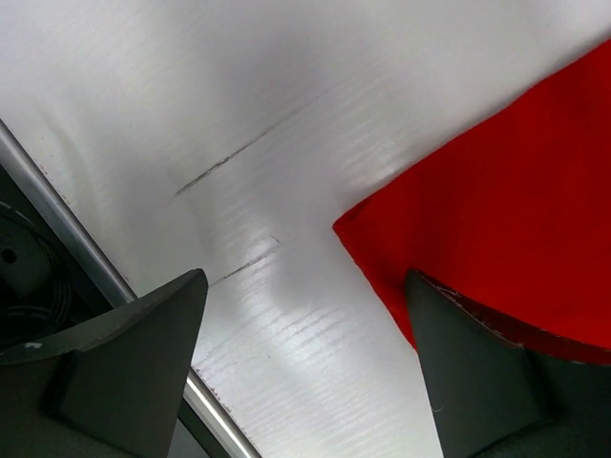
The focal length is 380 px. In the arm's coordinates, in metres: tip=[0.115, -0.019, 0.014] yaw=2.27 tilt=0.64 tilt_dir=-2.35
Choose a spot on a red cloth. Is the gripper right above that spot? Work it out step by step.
Red cloth: at (501, 215)
Spot straight below the gripper: (304, 274)
Offset right in the image ~ 0.076 m
Offset up in the image ~ 0.025 m
Image right, in the arm's axes = (cos(yaw), sin(yaw)) = (cos(2.27), sin(2.27)) = (-0.644, 0.765)
Image up, in the arm's axes = (-sin(yaw), cos(yaw)) = (-0.765, -0.644)
Move = offset right * image right + offset up * image up = 0.076 * (-0.644, 0.765) + 0.025 * (-0.765, -0.644) = (-0.068, 0.042) m
Target = tip + move = (0.115, -0.019) + (-0.068, 0.042) = (0.047, 0.023) m
Distance to move = sqrt((-0.068)**2 + 0.042**2) = 0.080 m
Lined up (within 0.02 m)? 0.080 >= 0.02, so no
